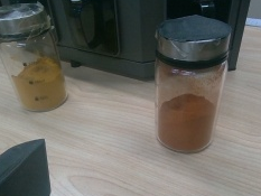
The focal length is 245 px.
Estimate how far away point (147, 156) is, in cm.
26.1
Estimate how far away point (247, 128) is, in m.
0.289
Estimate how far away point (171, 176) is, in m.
0.240
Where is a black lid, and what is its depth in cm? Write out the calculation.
Location: (193, 39)
Edges: (155, 35), (227, 42)
Apparent size = sqrt((227 - 155)^2 + (42 - 35)^2) = 72 px
Actual size: about 5.8 cm
Distance from the camera = focal length * actual size / apparent size = 245 * 5.8 / 72 = 19.7 cm
